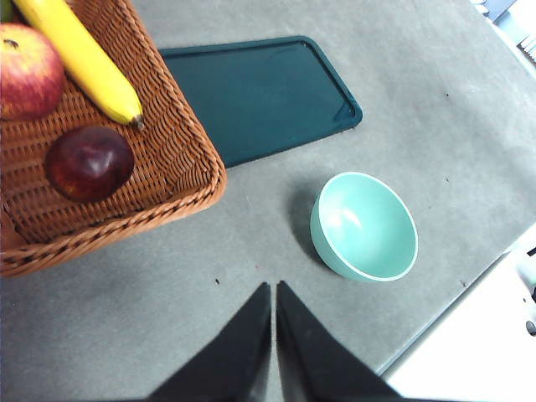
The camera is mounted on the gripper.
closer to camera (the banana vs the teal bowl) = banana
object width the teal bowl (cm) = 11.8
